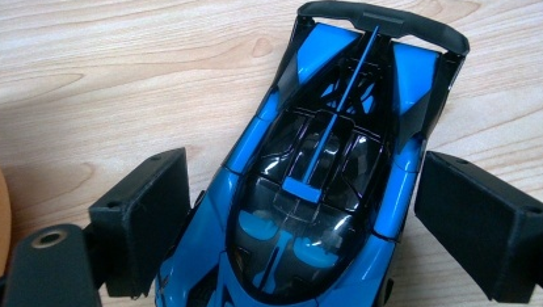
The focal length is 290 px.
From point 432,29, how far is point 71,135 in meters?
0.167

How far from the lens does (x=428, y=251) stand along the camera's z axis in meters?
0.104

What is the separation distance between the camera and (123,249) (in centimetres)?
6.2

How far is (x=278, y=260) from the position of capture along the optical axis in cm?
7.8

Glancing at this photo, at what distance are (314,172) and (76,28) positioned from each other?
0.193 m

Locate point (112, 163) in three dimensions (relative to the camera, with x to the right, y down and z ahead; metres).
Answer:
(-0.075, 0.005, 0.135)

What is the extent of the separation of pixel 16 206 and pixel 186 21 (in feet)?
0.435

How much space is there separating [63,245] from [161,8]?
6.91 inches

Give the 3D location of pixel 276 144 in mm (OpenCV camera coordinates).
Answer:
(2, -3, 91)

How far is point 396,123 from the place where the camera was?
88 mm

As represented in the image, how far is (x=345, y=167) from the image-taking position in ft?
0.281

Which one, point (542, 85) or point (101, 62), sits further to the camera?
point (101, 62)

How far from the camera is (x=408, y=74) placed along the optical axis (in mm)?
92

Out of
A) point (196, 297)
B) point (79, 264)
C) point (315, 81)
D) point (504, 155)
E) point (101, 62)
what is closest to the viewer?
point (79, 264)

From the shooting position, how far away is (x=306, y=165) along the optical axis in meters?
0.087

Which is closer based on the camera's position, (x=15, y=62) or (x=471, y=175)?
(x=471, y=175)

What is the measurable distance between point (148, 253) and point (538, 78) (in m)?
0.178

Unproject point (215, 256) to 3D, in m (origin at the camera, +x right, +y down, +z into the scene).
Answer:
(-0.015, 0.029, 0.079)

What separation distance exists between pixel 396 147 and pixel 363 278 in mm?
39

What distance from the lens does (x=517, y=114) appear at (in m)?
0.125

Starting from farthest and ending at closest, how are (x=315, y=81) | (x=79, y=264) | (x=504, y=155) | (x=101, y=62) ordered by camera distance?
1. (x=101, y=62)
2. (x=504, y=155)
3. (x=315, y=81)
4. (x=79, y=264)

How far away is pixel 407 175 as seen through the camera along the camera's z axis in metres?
0.082

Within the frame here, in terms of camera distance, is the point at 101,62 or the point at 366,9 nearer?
the point at 366,9
